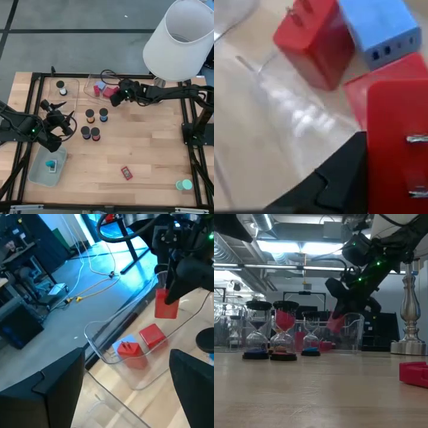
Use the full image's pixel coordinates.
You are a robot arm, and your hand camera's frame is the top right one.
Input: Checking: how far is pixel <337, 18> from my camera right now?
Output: 21 centimeters
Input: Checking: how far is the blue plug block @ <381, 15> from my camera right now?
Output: 22 centimeters
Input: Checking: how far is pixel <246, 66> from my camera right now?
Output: 28 centimeters
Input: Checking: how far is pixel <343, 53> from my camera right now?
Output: 23 centimeters
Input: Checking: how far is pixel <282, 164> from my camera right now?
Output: 23 centimeters
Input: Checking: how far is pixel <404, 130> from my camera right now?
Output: 9 centimeters
